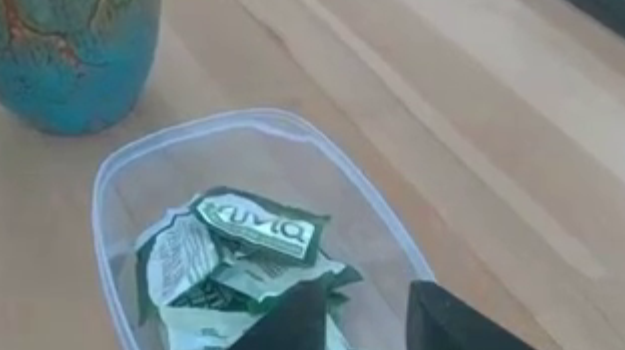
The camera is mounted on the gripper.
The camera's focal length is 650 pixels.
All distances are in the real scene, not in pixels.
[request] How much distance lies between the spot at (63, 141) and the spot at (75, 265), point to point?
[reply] 0.079 m
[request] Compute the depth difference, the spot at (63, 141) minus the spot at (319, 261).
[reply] 0.060 m
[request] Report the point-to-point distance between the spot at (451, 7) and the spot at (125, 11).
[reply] 0.231 m
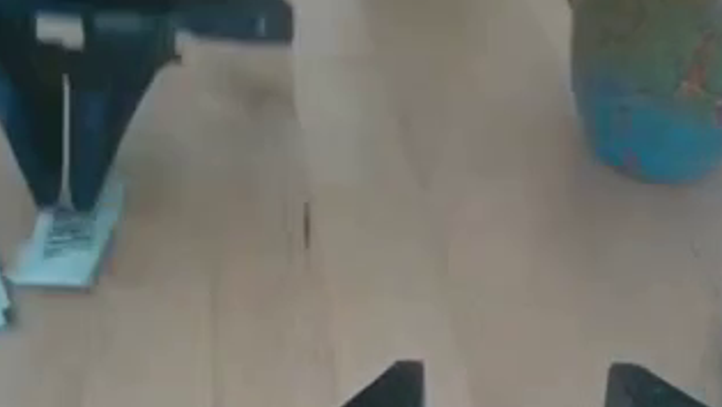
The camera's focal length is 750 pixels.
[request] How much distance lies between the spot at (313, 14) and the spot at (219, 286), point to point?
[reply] 0.189 m
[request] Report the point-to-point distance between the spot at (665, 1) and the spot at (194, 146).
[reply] 0.220 m
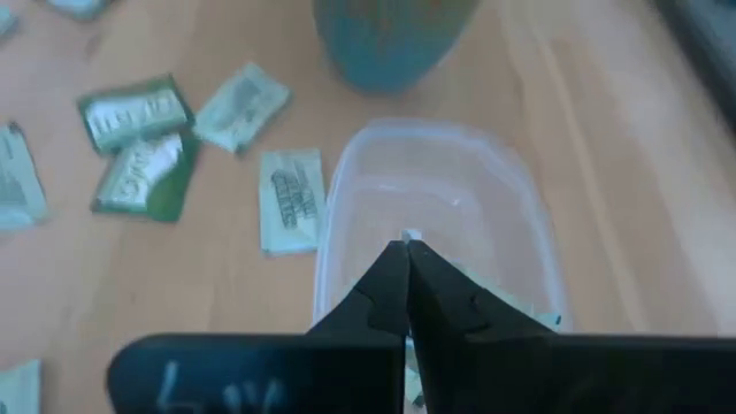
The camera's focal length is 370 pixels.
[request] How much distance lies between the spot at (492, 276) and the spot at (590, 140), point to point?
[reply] 0.152 m
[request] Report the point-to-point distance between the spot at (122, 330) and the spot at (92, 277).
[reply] 0.028 m
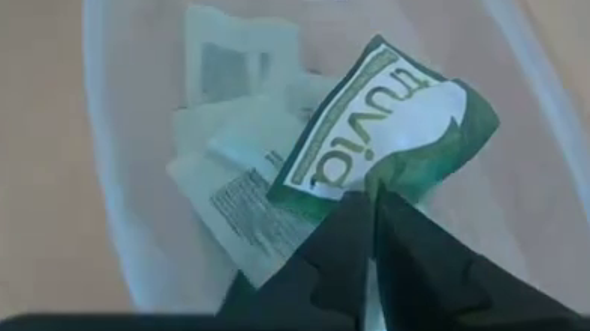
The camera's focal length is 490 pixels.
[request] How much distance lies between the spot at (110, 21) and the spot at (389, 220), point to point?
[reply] 0.104 m
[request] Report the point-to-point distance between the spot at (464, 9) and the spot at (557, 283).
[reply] 0.096 m
